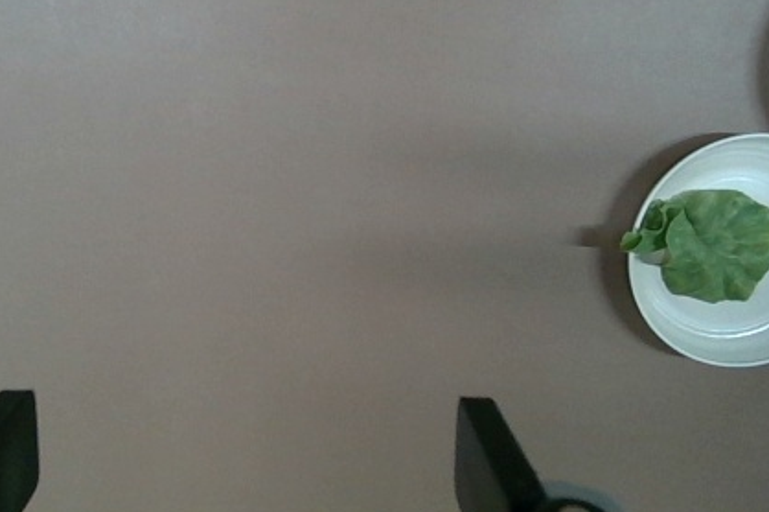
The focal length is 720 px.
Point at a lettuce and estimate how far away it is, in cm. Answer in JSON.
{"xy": [707, 244], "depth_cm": 58.6}
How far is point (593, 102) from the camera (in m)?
0.587
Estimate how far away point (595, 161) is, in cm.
59.4
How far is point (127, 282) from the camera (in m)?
0.611
